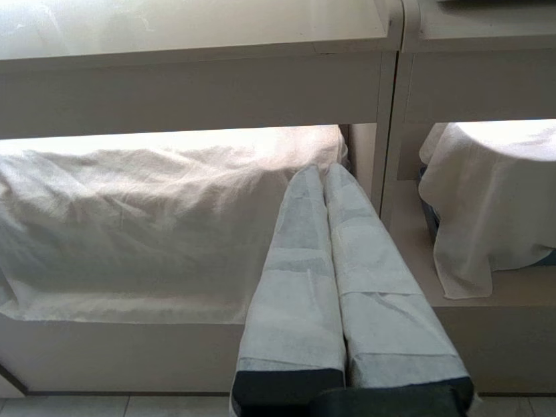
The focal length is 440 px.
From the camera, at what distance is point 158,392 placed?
107.8cm

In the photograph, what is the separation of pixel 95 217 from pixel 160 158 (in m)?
0.156

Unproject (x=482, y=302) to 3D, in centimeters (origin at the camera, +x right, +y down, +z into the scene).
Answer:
(36.6, 16.8, 77.1)

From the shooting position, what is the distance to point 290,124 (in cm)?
51.2

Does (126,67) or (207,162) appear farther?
(207,162)

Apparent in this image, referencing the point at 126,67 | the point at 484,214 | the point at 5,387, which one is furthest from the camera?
the point at 5,387

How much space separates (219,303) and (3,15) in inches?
21.45

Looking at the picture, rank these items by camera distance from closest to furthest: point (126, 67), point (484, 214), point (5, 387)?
point (126, 67), point (484, 214), point (5, 387)

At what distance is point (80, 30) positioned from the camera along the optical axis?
19.80 inches

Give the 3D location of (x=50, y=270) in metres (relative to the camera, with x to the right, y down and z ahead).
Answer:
(-0.435, 0.119, 0.836)

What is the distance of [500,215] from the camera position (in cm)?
71.9

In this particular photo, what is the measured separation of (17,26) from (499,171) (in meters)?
0.710

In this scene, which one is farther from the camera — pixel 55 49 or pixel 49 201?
pixel 49 201

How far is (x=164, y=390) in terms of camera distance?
1.064 meters

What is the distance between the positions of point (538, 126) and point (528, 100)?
26.6cm

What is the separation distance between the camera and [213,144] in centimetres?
79.1

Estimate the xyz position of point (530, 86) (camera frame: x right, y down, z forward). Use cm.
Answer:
(27.2, -13.2, 45.8)

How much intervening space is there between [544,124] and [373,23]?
421 mm

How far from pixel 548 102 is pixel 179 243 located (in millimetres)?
595

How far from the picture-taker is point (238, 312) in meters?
0.789

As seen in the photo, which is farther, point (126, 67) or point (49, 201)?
point (49, 201)

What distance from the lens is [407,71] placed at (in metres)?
0.455

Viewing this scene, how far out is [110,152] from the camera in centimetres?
80.9
